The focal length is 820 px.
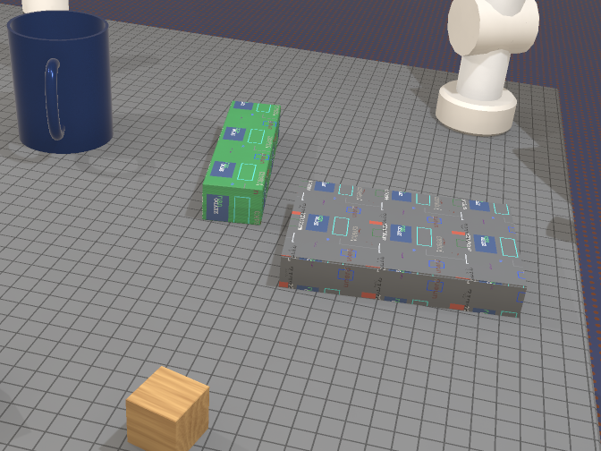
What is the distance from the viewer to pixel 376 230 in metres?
0.64

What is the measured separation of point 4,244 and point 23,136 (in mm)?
177

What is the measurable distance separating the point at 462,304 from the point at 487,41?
34.3 cm

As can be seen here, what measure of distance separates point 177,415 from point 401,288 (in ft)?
0.72

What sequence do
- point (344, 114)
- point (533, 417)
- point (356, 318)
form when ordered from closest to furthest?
point (533, 417), point (356, 318), point (344, 114)

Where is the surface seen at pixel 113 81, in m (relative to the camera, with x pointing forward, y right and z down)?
(0.936, -0.213, -0.164)

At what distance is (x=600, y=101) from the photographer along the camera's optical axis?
2.70 m

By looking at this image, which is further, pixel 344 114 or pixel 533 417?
pixel 344 114

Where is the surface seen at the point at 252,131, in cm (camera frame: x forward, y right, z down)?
(76.6, -4.5, -8.7)

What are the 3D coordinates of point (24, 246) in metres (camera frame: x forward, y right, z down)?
(0.636, -0.213, 0.016)

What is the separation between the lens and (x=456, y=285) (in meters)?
0.60

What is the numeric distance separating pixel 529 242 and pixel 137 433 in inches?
15.20

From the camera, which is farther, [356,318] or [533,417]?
[356,318]

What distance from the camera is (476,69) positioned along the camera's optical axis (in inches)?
34.02

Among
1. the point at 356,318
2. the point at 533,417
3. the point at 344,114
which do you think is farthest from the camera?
the point at 344,114

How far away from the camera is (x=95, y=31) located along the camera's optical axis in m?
0.79

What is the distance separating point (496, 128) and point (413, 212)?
0.26 metres

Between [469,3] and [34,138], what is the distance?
1.476 feet

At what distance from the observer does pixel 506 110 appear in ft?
2.87

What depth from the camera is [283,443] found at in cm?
48.0

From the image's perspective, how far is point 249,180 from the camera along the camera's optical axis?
0.68 metres

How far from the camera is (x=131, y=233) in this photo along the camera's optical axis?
0.66 m
